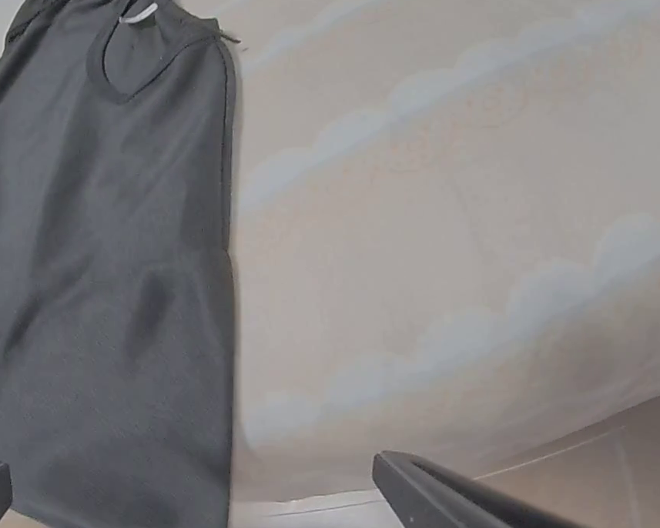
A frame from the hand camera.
**Estimate the distance between the camera and the spot at (30, 377).
[A] 6 centimetres
[B] 12 centimetres**
B

**Estimate the distance between the camera and the spot at (204, 216).
[A] 25 centimetres
[B] 47 centimetres
[C] 7 centimetres
[D] 13 centimetres**
D

**Estimate the distance between the camera and the spot at (521, 177).
[A] 3 centimetres
[B] 7 centimetres
[C] 12 centimetres
[D] 4 centimetres**
C

